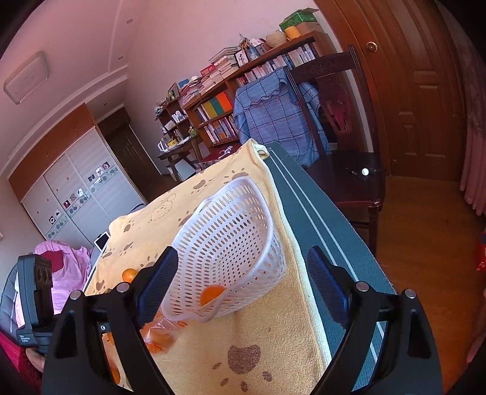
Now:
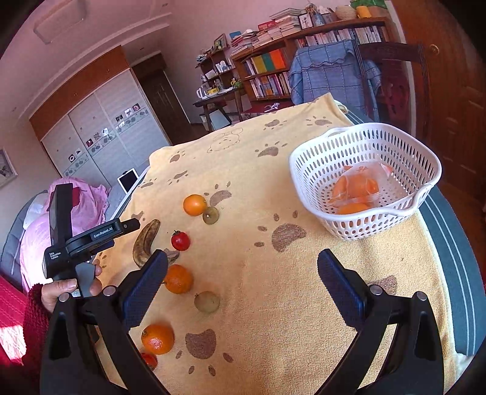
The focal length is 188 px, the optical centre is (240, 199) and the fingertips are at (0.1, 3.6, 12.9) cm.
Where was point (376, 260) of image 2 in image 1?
[242, 329]
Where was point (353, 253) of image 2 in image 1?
[228, 323]
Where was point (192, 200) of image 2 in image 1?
[127, 273]
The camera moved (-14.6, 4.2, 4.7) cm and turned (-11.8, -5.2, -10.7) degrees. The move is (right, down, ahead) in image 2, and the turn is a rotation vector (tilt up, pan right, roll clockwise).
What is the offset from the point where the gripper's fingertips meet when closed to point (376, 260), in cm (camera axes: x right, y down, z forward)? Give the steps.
Same point in image 1: (242, 329)
Lens distortion: too large to triangulate
Depth ≈ 15.2 cm
Right of the camera ≈ 14.3 cm
Down from the camera ≈ 6.4 cm
From the fingertips = (right, down, depth) − fingertips = (14.3, 6.4, 15.2) − (0.1, 3.6, 12.9) = (14.2, 2.8, 2.3) cm
If I closed now, would that point be between the fingertips? no
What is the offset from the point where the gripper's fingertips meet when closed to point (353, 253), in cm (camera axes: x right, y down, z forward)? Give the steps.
Same point in image 1: (228, 323)
Lens distortion: too large to triangulate
Depth ≈ 17.6 cm
Right of the camera ≈ 12.6 cm
Down from the camera ≈ 6.1 cm
From the fingertips = (right, down, depth) − fingertips = (12.6, 6.1, 17.6) − (0.1, 3.6, 12.9) = (12.5, 2.5, 4.7) cm
If I closed now, would that point be between the fingertips? no
